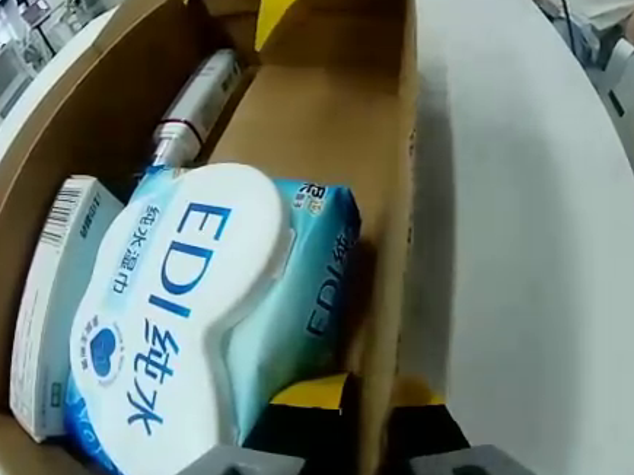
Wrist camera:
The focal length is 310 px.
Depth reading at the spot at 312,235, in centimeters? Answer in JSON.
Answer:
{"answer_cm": 9.6}
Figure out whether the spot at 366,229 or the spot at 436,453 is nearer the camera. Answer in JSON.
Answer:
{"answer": "spot at 436,453"}
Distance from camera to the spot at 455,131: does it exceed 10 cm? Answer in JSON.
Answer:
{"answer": true}
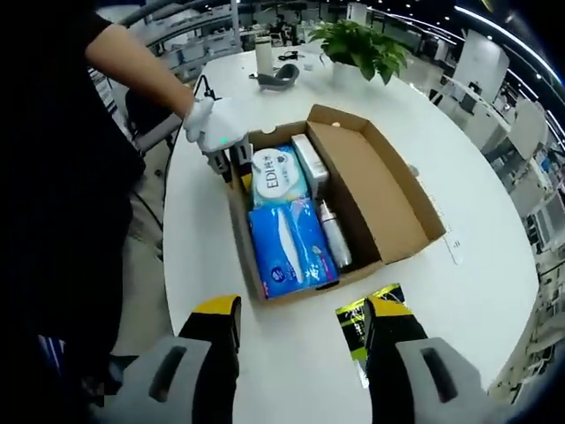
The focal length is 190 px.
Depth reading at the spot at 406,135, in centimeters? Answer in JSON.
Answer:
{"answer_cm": 47.6}
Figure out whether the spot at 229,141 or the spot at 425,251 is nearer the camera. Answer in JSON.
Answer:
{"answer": "spot at 229,141"}
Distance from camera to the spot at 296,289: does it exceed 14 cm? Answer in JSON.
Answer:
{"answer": true}
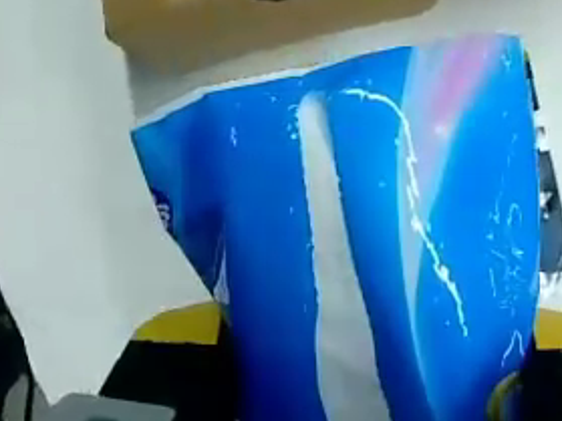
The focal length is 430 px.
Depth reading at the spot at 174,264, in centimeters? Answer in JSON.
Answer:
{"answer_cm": 25.6}
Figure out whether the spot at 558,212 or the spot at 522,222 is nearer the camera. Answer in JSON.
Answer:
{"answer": "spot at 522,222"}
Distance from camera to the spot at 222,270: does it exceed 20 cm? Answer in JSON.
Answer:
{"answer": false}
